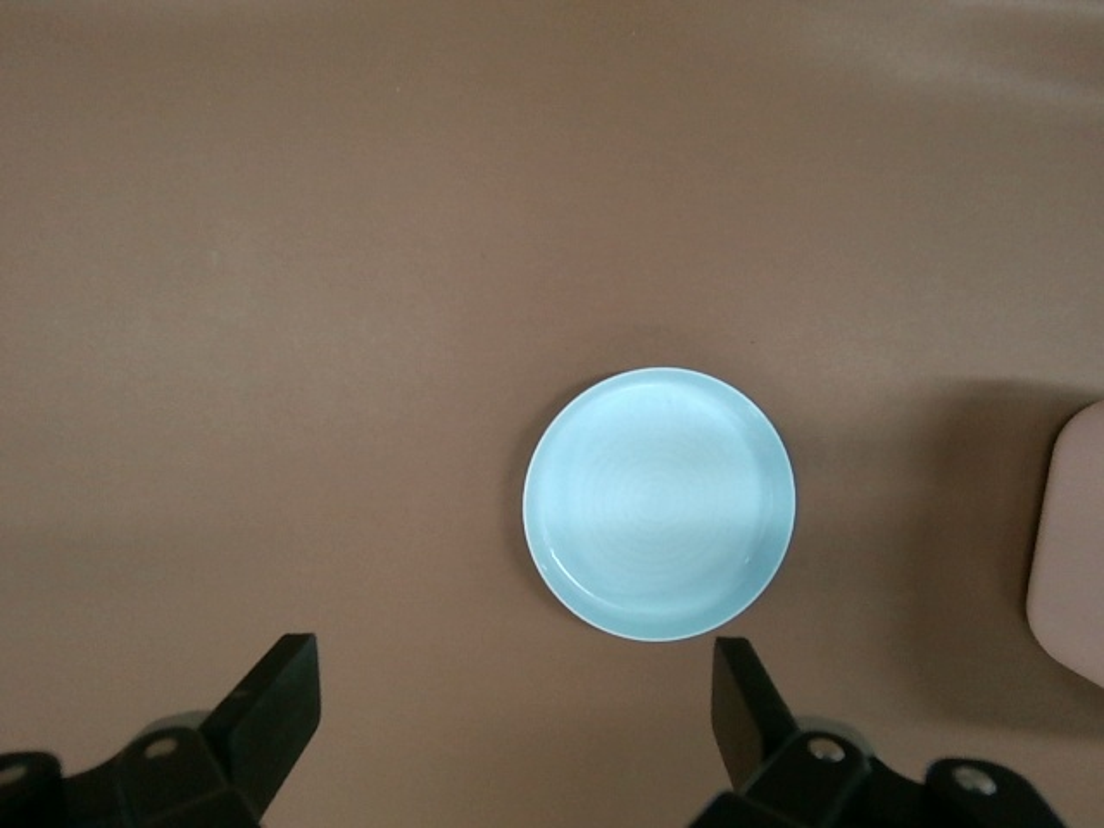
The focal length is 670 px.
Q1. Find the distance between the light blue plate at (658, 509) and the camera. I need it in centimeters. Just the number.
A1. 46.4

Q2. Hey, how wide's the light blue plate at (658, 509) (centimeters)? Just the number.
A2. 18.7

